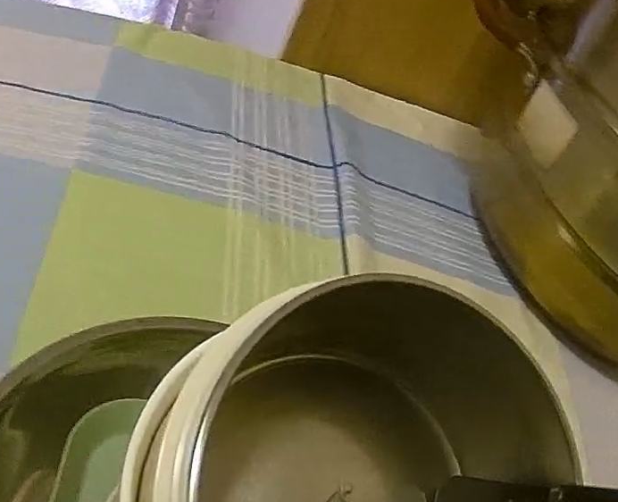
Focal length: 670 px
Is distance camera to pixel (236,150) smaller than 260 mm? Nope.
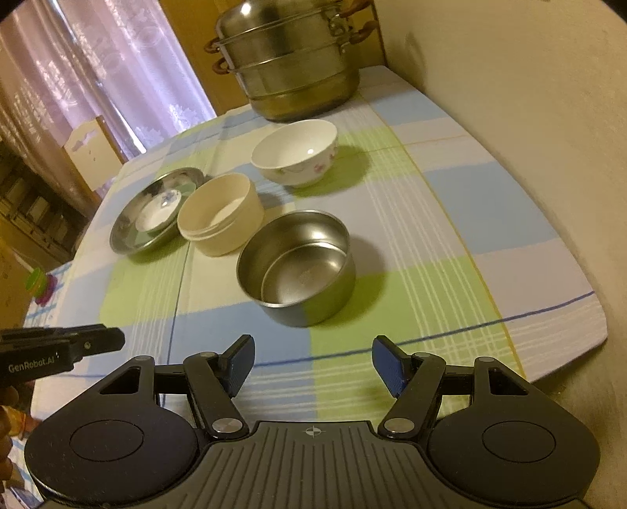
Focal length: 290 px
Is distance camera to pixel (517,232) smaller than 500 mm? Yep.
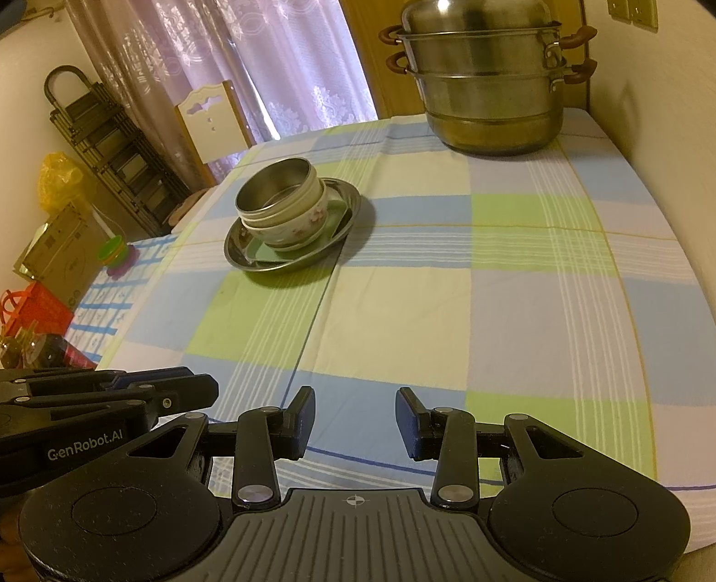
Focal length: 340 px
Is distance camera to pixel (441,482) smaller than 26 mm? Nope.
